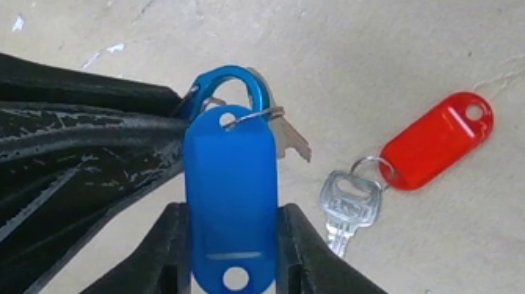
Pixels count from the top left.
**Which would be the incorrect pick if the instruction was 'take the one on the left in this view', the blue tag seen at [231, 161] or the silver key seen at [351, 208]?**
The silver key

**If the red tag seen at [456, 125] were shoved straight away from the blue tag seen at [231, 161], which way would it slide in the camera's view, right or left?**
Right

**Reading the picture downward from its upper edge, which comes last, the blue tag seen at [231, 161] or the silver key seen at [351, 208]?**
The silver key

**To set a block down between the silver key seen at [351, 208] and the red tag seen at [456, 125] in the image, which side of the red tag seen at [456, 125] should it go on, left or right?**
Left

**Suppose one were moved onto the camera's line of sight to the other, both keeping their distances. Which of the blue tag seen at [231, 161] or the silver key seen at [351, 208] would do the blocking?**
The blue tag

